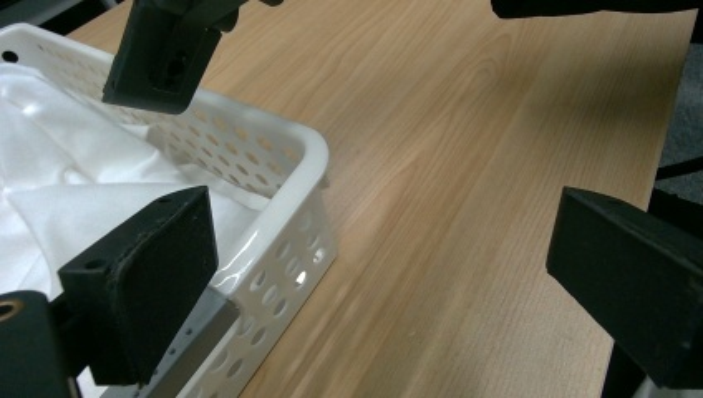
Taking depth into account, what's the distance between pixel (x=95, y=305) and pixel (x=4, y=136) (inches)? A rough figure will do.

6 in

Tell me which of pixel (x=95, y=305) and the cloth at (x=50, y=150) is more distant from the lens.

The cloth at (x=50, y=150)

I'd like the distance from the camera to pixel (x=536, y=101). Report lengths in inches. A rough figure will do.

10 in

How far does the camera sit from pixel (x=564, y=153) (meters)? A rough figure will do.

0.22 m

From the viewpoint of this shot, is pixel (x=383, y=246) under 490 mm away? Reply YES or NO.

YES

